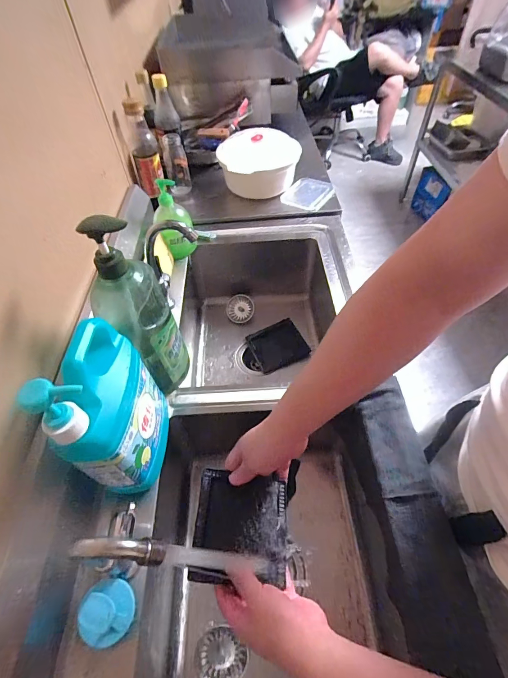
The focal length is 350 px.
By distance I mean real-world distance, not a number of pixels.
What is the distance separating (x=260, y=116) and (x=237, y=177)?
0.503 metres

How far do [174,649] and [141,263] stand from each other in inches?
22.46

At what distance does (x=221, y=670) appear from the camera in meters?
0.489

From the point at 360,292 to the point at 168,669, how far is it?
598 mm

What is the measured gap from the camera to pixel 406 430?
20.20 inches

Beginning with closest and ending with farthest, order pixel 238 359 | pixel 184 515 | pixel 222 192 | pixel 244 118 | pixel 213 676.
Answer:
1. pixel 213 676
2. pixel 184 515
3. pixel 238 359
4. pixel 222 192
5. pixel 244 118

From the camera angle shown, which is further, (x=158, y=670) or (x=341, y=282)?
(x=341, y=282)

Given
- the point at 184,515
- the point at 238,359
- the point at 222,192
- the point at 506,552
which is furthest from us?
the point at 222,192

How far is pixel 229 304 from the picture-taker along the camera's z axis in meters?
0.929

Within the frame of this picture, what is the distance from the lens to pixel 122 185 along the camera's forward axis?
30.01 inches

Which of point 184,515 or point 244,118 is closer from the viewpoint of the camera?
point 184,515

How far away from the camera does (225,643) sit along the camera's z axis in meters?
0.499

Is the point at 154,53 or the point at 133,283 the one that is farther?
the point at 154,53

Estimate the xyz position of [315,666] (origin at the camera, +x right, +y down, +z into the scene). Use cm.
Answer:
(5.4, 29.1, 30.7)

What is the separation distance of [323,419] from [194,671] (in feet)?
1.394

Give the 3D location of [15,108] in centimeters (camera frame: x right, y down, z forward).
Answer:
(-40.5, -39.0, 58.6)

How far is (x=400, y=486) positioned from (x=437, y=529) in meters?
0.061

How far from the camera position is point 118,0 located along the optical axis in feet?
2.705

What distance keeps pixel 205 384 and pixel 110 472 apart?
41.2 centimetres

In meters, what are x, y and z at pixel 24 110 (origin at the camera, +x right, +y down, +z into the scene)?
(-0.396, -0.394, 0.595)

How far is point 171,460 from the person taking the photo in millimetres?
686

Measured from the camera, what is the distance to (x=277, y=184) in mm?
880

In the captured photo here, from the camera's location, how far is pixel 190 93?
1.111 meters
